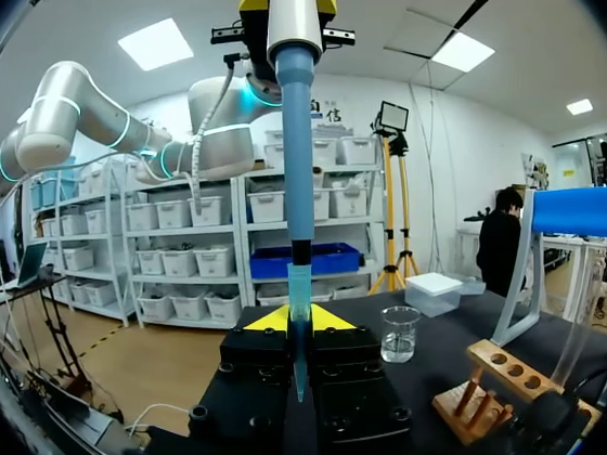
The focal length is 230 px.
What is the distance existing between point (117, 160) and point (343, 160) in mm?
2250

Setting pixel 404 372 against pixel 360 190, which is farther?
pixel 360 190

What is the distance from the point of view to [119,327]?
5.263ft

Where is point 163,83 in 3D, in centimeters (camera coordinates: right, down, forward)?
(-161.4, -164.7, 187.7)

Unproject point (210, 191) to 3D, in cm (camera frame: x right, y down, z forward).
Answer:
(-93.0, -36.3, 215.0)

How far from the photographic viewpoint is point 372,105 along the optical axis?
2.27 m

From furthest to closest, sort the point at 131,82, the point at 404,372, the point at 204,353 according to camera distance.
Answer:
1. the point at 131,82
2. the point at 204,353
3. the point at 404,372

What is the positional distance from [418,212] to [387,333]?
92.70 inches

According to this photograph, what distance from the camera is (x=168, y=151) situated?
418mm

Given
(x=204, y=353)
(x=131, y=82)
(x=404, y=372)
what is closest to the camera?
(x=404, y=372)

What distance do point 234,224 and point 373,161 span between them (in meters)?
1.22

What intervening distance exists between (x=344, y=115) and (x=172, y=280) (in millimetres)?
2354

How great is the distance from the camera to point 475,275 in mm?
2312

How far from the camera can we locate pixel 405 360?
30.1cm

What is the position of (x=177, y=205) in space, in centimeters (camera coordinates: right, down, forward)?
(-106.1, -18.4, 171.3)

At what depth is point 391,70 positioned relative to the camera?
6.791 ft

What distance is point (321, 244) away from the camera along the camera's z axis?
7.594 ft

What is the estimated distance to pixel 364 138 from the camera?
172.7 centimetres

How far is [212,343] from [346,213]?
152.9 cm

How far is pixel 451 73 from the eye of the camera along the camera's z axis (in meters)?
1.88

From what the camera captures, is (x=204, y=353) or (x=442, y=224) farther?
(x=442, y=224)

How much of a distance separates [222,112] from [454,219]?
286.0 centimetres
